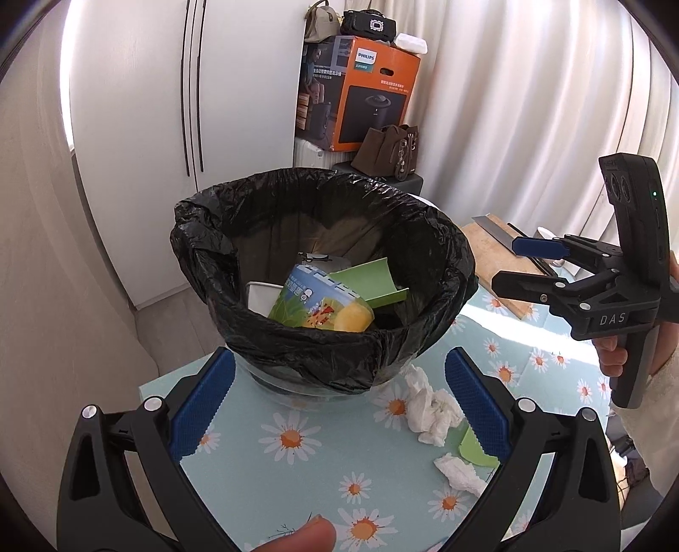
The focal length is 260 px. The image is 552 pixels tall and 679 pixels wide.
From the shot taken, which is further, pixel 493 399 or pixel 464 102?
pixel 464 102

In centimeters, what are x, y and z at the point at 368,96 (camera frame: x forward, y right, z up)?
(91.0, 12.2, 75.3)

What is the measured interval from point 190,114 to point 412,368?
1087mm

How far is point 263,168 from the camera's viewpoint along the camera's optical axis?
1137 mm

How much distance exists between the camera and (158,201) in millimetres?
875

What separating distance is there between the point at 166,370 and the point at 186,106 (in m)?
1.103

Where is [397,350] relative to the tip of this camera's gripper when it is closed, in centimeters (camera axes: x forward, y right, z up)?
(3.3, 3.8, -1.4)

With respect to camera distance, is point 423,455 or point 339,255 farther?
point 339,255

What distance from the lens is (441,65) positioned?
821 mm

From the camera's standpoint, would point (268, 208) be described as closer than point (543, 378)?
Yes

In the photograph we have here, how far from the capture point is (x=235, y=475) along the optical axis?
0.653 ft

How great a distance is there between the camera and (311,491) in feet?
0.660

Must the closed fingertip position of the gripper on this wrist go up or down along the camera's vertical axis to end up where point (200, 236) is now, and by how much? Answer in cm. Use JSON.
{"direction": "up", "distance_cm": 6.4}

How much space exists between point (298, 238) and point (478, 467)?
389mm

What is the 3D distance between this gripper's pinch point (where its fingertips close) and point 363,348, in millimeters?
23

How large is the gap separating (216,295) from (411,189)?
1.145 metres

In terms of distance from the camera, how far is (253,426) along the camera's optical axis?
9.69 inches

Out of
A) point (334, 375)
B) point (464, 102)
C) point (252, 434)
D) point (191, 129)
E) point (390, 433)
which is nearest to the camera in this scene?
point (334, 375)

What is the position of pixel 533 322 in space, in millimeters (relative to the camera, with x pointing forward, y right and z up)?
(421, 396, -96)

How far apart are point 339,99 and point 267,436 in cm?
106.9

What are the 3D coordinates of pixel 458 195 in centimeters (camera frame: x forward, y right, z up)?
(107.1, 54.7, 36.9)

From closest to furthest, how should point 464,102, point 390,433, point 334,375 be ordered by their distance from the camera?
point 334,375
point 390,433
point 464,102

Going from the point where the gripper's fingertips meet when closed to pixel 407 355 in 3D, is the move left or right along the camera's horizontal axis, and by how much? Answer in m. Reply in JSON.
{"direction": "right", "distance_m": 0.049}

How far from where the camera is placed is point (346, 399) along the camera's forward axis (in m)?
0.288

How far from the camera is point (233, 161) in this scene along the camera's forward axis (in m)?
1.014

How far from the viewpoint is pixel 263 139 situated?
103.6 centimetres

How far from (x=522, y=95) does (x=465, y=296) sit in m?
1.060
